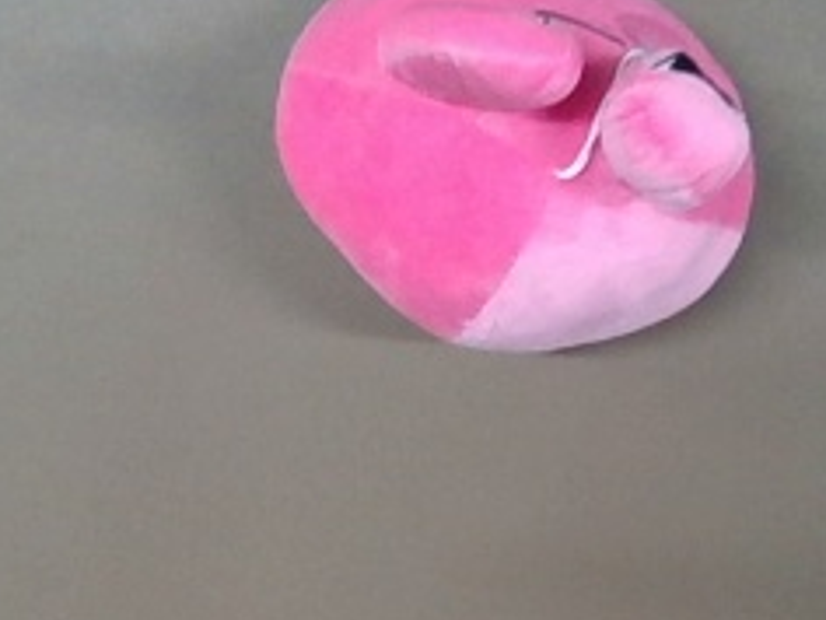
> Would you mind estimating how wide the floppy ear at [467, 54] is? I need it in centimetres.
2.9 cm.
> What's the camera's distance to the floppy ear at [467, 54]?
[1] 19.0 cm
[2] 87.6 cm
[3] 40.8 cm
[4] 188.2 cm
3
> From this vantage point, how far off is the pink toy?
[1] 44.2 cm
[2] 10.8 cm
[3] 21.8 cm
1
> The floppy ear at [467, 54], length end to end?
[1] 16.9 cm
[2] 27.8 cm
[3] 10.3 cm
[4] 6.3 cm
4
